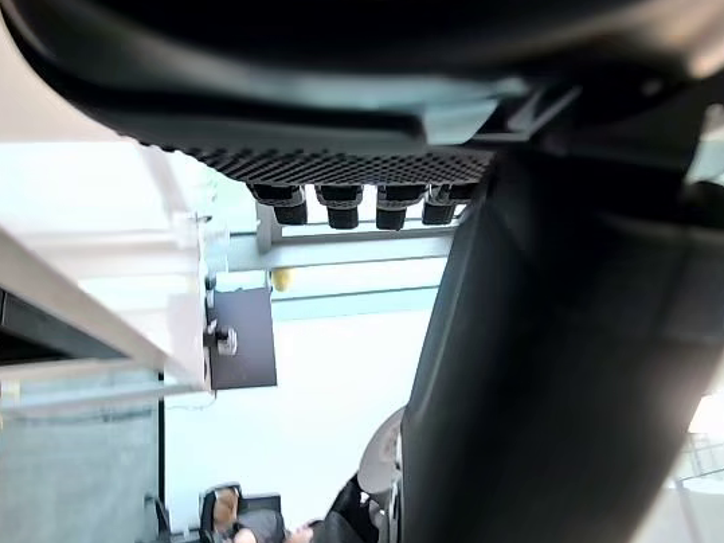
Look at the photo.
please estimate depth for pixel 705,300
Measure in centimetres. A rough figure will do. 4 cm
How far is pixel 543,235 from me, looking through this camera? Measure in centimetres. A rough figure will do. 5 cm
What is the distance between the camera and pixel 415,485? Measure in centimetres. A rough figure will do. 6 cm
